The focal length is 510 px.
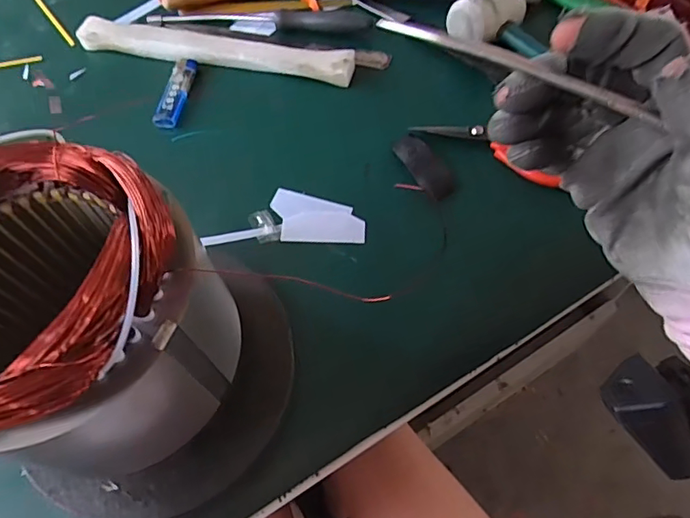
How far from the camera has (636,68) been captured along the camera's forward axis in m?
0.204

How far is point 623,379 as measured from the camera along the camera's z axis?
0.838 ft

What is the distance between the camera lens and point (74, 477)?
1.086ft

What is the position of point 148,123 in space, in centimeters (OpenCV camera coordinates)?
(-19.1, -13.1, 49.6)

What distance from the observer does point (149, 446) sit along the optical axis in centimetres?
33.2

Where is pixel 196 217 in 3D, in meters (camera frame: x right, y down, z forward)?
(-0.132, -0.037, 0.455)

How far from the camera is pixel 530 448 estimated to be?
1033 millimetres

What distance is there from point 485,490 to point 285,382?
733 mm

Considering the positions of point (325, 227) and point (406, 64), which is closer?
point (325, 227)

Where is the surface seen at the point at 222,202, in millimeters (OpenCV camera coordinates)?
(-111, -51, 463)

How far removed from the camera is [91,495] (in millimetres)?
327

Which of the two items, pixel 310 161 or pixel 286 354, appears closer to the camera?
pixel 286 354

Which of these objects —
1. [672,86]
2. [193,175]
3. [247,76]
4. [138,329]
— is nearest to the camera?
[672,86]

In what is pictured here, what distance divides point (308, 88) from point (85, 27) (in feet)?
0.828

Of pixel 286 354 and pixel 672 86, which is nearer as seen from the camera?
pixel 672 86

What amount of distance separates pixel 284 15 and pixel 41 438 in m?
0.470

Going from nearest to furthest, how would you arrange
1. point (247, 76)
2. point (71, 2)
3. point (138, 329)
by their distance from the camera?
1. point (138, 329)
2. point (247, 76)
3. point (71, 2)

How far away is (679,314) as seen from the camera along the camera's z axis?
223 mm

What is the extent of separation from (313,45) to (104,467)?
0.441 metres

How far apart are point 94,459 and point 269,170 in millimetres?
276

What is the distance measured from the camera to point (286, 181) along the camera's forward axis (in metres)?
0.477

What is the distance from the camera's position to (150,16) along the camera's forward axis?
0.570m

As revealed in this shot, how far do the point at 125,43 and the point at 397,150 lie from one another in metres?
0.317
